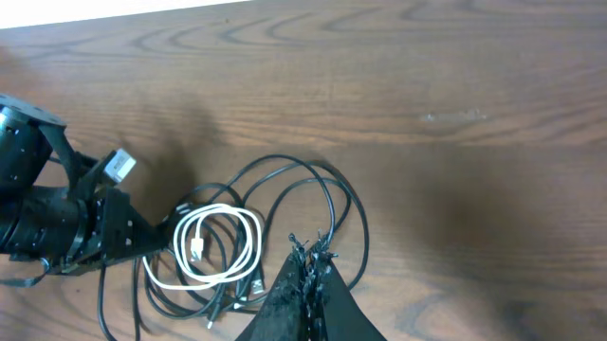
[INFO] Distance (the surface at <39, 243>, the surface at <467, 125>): 47 cm.
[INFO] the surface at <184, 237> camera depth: 39 cm.
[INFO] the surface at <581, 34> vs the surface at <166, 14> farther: The surface at <166, 14>.
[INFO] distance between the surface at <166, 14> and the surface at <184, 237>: 51 cm.
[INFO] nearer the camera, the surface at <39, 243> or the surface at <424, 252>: The surface at <39, 243>.
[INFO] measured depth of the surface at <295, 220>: 38 cm.
